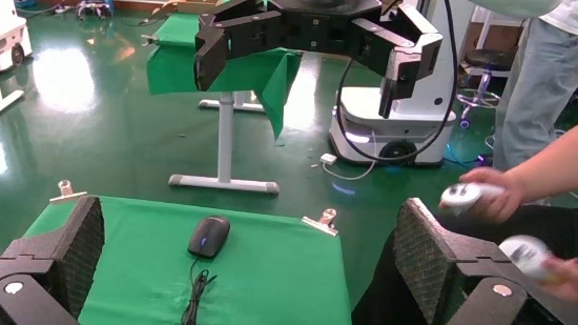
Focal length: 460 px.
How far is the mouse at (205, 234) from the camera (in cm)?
85.2
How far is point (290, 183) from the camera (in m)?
2.345
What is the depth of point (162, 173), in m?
2.430
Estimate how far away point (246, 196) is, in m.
2.235
